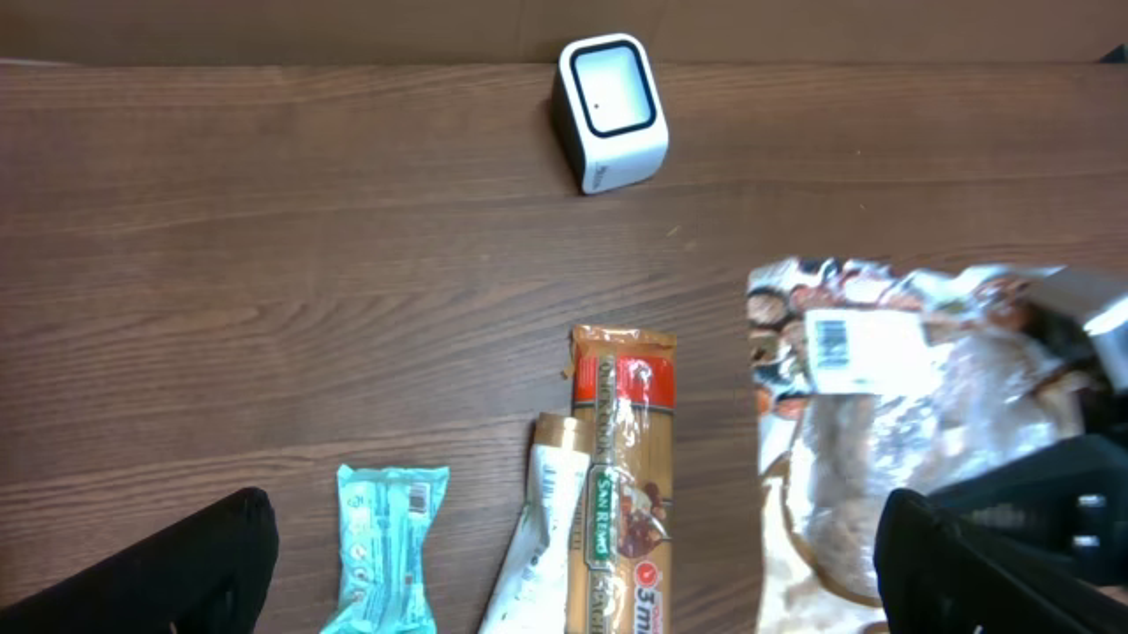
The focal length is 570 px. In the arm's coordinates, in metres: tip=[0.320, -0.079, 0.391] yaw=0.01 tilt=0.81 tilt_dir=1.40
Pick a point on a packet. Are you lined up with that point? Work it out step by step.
Packet: pixel (531, 592)
Where the gripper would land if lowered vertically: (467, 519)
Offset right in the image ≈ 0.048 m
Offset up in the image ≈ -0.050 m
Image right, in the arm's axes = (cos(yaw), sin(yaw)) = (cos(0.01), sin(0.01)) = (1.000, 0.010)
Image up, in the arm's axes = (-sin(yaw), cos(yaw)) = (-0.010, 1.000)
Move = offset right · image right + offset up · image up = 0.048 · (1.000, 0.010) + (-0.050) · (-0.010, 1.000) = (0.049, -0.050) m
New position = tip + move = (0.320, -0.079) + (0.049, -0.050) = (0.369, -0.129) m
Distance to move = √(0.049² + (-0.050)²) = 0.070 m
Lined up (within 0.02 m)? 0.070 ≥ 0.02, so no
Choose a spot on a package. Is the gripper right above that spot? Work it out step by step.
Package: pixel (621, 557)
Where the gripper would land if lowered vertically: (467, 519)
Offset right in the image ≈ 0.120 m
Offset up in the image ≈ -0.026 m
Image right, in the arm's axes = (cos(yaw), sin(yaw)) = (cos(0.01), sin(0.01)) = (1.000, 0.010)
Image up, in the arm's axes = (-sin(yaw), cos(yaw)) = (-0.010, 1.000)
Move = offset right · image right + offset up · image up = 0.120 · (1.000, 0.010) + (-0.026) · (-0.010, 1.000) = (0.120, -0.025) m
New position = tip + move = (0.320, -0.079) + (0.120, -0.025) = (0.440, -0.104) m
Distance to move = √(0.120² + (-0.025)²) = 0.123 m
Lined up (within 0.02 m)? 0.123 ≥ 0.02, so no
